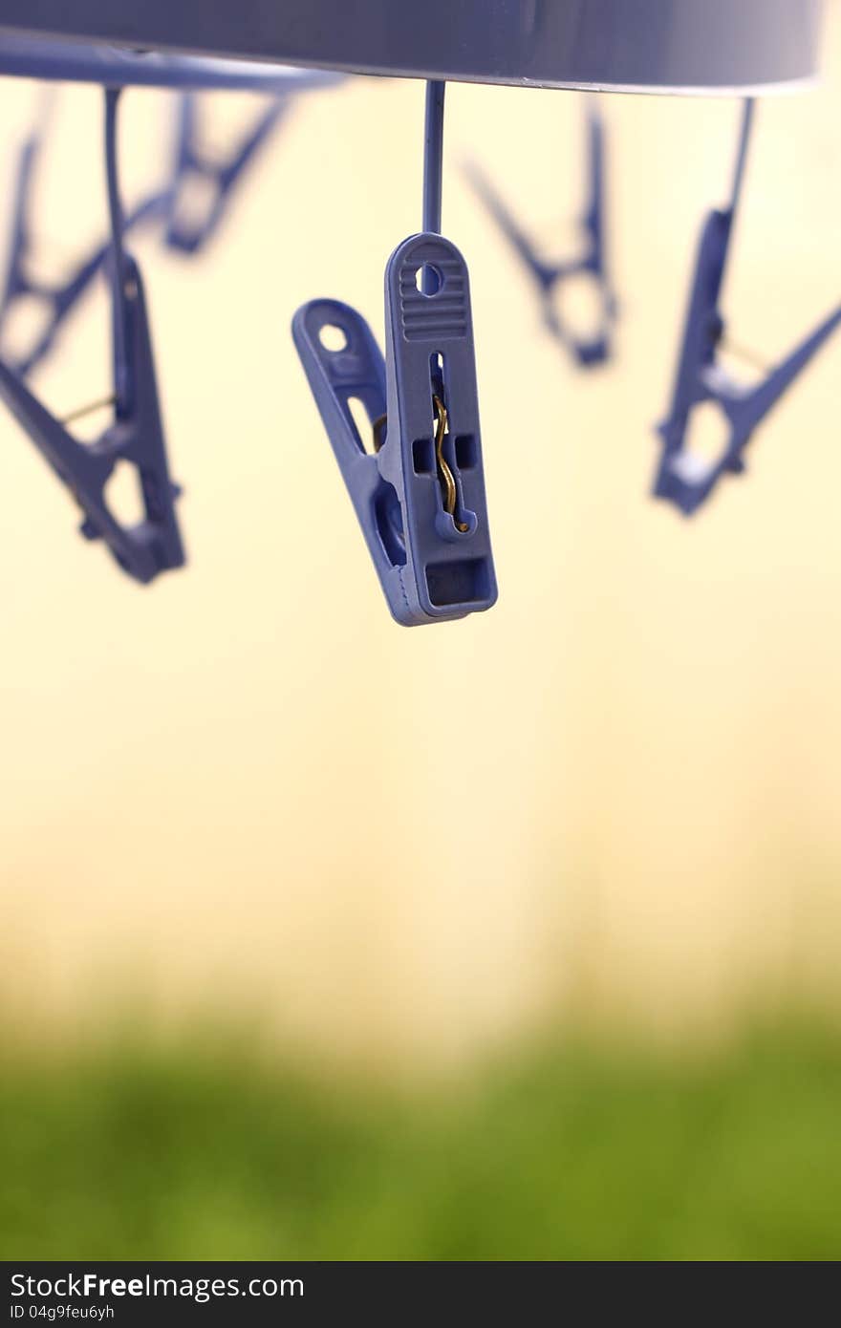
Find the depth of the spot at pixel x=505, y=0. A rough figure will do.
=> 409 millimetres.
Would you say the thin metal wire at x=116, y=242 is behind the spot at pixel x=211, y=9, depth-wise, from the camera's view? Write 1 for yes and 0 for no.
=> 1
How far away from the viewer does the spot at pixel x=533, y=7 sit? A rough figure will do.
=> 411 millimetres.
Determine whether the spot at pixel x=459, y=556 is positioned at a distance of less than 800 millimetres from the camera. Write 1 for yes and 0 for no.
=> 1
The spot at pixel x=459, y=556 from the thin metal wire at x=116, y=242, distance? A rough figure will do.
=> 144 millimetres.
